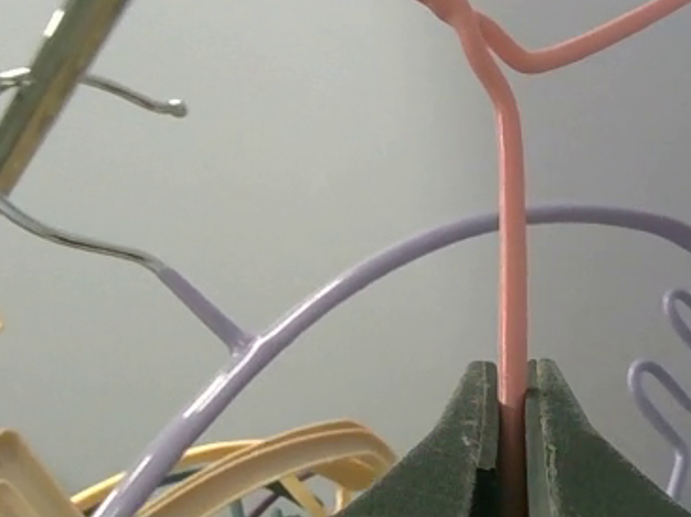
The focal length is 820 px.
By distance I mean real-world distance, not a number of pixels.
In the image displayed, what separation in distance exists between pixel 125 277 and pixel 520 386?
0.738 meters

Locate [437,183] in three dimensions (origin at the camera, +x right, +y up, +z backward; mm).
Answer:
(83, 66, -727)

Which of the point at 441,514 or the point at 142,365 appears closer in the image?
the point at 441,514

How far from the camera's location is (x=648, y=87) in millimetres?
663

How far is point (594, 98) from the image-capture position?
0.678 m

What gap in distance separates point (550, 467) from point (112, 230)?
2.513 ft

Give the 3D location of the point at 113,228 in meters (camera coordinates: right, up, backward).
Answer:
(-0.207, 0.027, -0.817)

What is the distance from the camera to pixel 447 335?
752 millimetres

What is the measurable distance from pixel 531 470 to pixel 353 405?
708 millimetres

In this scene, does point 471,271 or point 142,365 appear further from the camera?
point 142,365

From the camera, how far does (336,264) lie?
765 millimetres

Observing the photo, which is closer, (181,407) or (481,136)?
(481,136)

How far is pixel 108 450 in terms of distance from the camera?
0.864 meters

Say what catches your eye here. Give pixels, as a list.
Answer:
- hanger [514,239]

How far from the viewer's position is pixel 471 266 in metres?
0.734

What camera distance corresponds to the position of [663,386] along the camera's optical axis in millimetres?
693

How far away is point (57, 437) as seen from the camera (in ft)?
2.872

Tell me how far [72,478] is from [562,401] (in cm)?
84.5
